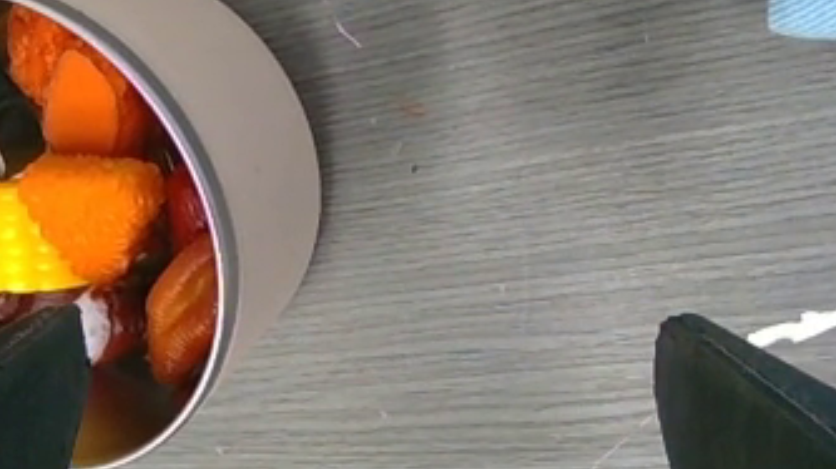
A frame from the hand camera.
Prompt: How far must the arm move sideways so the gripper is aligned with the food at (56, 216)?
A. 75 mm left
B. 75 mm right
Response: A

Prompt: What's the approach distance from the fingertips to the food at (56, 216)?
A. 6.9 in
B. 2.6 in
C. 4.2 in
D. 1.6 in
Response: B

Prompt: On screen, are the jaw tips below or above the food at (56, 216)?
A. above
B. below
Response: B

